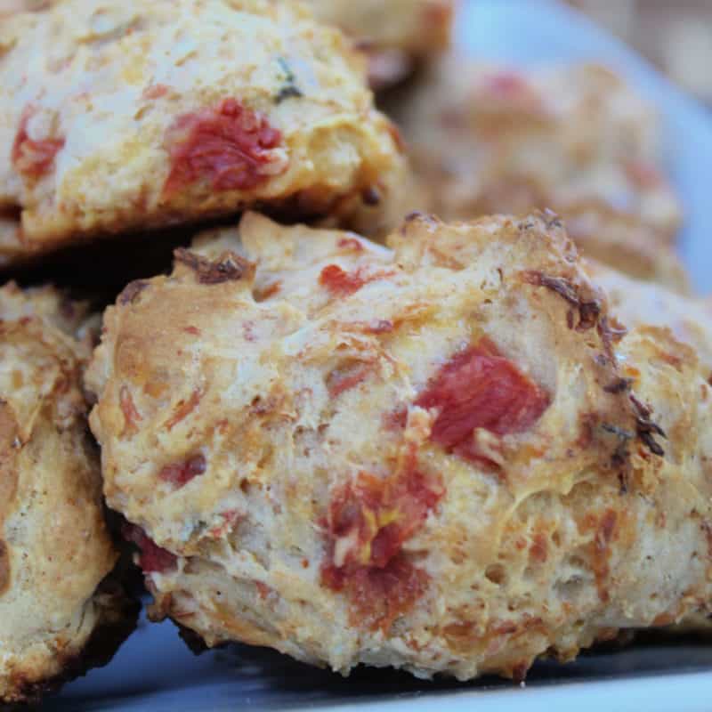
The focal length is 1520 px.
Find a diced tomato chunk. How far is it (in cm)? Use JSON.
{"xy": [378, 543], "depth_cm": 18.5}
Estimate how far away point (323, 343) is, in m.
0.190
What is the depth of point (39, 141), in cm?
20.6
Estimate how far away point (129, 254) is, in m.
0.225
